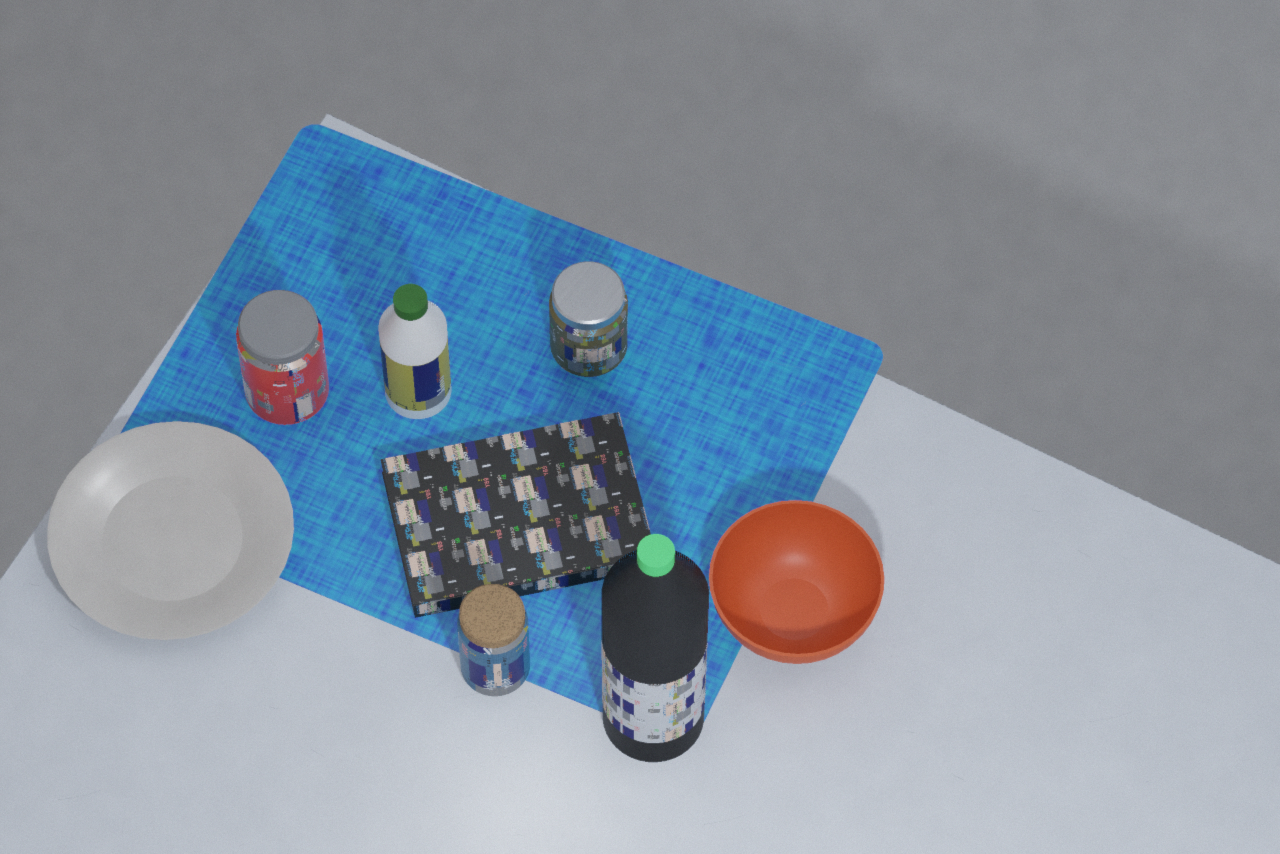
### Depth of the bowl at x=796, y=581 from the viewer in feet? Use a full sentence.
Judging by eye, the bowl at x=796, y=581 is 12 ft from the camera.

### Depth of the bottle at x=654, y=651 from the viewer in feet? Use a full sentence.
Judging by eye, the bottle at x=654, y=651 is 11 ft from the camera.

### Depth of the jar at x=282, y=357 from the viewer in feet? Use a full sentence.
Judging by eye, the jar at x=282, y=357 is 12 ft from the camera.

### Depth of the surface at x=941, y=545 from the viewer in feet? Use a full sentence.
Judging by eye, the surface at x=941, y=545 is 12 ft from the camera.

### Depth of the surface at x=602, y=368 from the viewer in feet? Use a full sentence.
Judging by eye, the surface at x=602, y=368 is 12 ft from the camera.

